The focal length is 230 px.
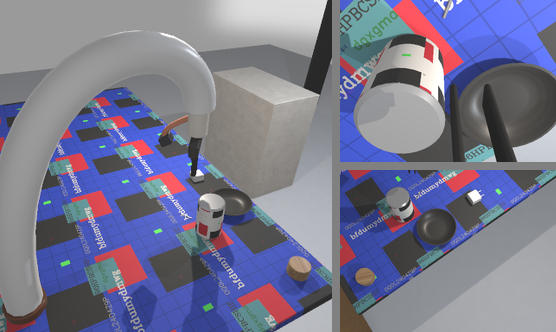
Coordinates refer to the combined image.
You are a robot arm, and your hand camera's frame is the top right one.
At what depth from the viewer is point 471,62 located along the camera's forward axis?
284mm

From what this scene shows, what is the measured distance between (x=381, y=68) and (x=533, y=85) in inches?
7.58

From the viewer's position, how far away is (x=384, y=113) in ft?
0.592

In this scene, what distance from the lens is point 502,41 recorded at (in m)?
0.271

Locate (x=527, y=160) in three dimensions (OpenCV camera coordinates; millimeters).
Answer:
(538, 537, 1631)

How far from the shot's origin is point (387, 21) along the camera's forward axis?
0.254m

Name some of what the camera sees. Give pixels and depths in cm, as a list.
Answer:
- bowl (517, 101): 31.3 cm
- can (404, 97): 17.3 cm

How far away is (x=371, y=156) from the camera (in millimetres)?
367

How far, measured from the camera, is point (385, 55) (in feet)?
0.727

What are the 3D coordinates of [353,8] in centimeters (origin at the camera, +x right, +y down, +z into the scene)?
(-10.1, -7.7, 24.4)

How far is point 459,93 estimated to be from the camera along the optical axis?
1.008ft

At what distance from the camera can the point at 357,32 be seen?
0.850ft
